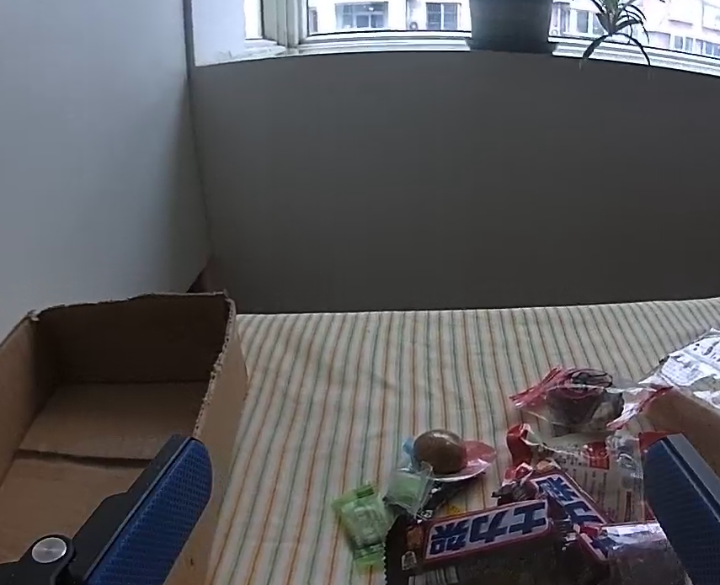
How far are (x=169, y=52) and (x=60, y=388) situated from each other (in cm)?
51.1

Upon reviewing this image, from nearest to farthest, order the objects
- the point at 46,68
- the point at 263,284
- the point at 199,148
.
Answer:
1. the point at 46,68
2. the point at 199,148
3. the point at 263,284

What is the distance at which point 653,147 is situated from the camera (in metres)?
0.717

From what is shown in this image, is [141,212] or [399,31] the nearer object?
[141,212]

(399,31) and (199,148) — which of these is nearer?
(199,148)

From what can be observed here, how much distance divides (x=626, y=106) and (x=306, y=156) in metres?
0.506

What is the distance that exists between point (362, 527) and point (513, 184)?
64.9cm

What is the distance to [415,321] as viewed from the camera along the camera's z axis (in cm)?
39.3

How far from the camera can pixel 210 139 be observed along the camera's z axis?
76.3 cm

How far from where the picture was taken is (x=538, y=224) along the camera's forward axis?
79.3 cm

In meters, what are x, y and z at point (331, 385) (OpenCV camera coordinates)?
(-0.019, 0.060, 0.334)

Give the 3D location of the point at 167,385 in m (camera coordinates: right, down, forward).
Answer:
(-0.134, 0.064, 0.338)

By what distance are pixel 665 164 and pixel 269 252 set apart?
67.2 centimetres

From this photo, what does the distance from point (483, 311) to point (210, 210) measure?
563mm

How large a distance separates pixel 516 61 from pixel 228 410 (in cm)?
64.6

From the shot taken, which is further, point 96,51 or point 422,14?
point 422,14

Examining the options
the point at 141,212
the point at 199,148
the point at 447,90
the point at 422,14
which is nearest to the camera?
the point at 141,212

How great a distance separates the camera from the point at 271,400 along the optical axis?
0.327 meters

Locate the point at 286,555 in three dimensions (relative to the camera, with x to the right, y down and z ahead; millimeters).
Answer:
(-37, 123, 220)

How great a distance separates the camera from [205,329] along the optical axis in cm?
32.7

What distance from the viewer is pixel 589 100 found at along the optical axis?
0.695 meters

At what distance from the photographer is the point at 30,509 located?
0.236 meters

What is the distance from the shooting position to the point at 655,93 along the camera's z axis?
676 mm
